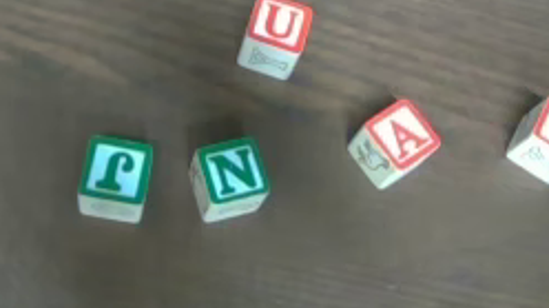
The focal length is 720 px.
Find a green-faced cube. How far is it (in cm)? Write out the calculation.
Position in the image: (114, 182)
Edge pixels: (107, 219), (123, 141)
Span in pixels = √((123 − 107)² + (219 − 141)²) = 80 px
Physical span ≈ 3.8 cm
Depth = focal length × physical span / span in pixels = 720 × 3.8 / 80 = 34.2 cm
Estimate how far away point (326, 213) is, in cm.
36.6
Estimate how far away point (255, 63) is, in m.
0.388
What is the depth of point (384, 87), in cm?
40.3
